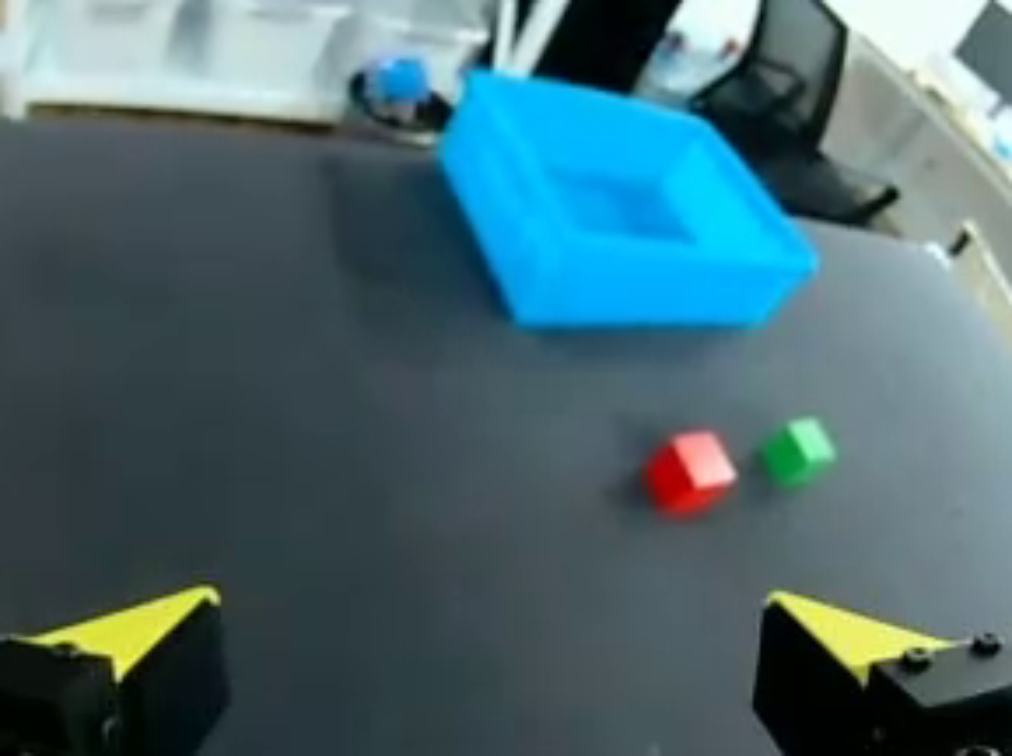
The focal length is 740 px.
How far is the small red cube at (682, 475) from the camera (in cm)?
38.7
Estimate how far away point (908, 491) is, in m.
0.48
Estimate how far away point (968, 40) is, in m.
2.60
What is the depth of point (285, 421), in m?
0.31
